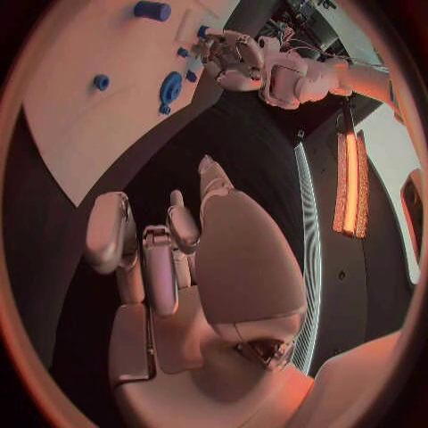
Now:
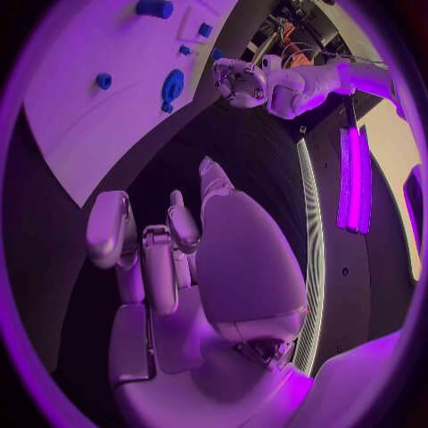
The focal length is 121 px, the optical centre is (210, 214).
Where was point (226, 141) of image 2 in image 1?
[224, 144]
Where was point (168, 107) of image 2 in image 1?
[165, 109]
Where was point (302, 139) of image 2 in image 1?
[300, 144]
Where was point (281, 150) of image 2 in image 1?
[279, 154]
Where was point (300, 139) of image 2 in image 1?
[299, 144]
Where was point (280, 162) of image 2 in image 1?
[278, 166]
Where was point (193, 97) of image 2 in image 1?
[192, 99]
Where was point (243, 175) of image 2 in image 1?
[241, 178]
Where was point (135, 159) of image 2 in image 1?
[132, 159]
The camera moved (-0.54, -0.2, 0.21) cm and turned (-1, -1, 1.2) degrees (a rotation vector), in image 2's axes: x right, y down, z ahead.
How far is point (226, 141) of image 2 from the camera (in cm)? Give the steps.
Match in image 1: (224, 144)
Lens distortion: too large to triangulate
Depth: about 103.5 cm
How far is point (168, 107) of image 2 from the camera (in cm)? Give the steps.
Match in image 1: (165, 109)
Lens distortion: too large to triangulate
Depth: about 21.5 cm
